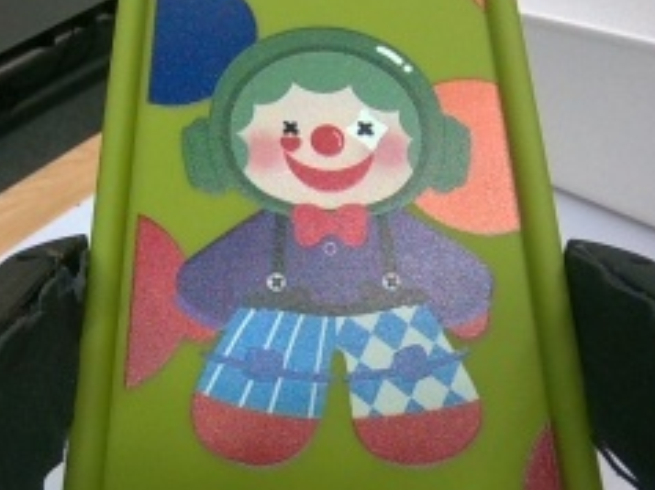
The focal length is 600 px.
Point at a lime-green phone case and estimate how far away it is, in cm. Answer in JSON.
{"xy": [328, 425], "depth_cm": 8.1}
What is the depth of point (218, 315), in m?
0.085
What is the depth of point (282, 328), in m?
0.085
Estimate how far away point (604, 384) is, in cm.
8.0
